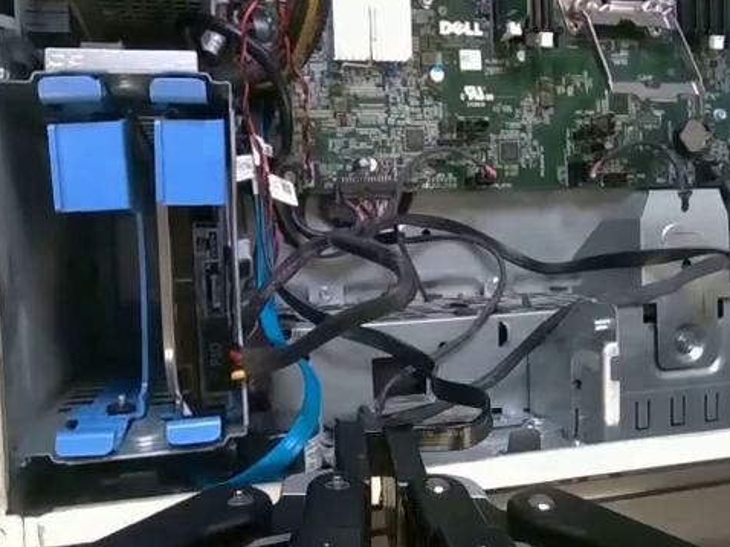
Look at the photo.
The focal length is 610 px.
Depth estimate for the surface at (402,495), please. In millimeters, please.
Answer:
116 mm
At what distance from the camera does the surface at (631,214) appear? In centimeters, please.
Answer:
29.9 cm
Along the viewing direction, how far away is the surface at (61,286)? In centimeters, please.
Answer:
23.6 cm
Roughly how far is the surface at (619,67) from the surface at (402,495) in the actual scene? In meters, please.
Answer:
0.344 m
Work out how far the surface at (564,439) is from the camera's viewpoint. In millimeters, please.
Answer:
244 mm
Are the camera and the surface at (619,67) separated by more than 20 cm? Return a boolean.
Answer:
True
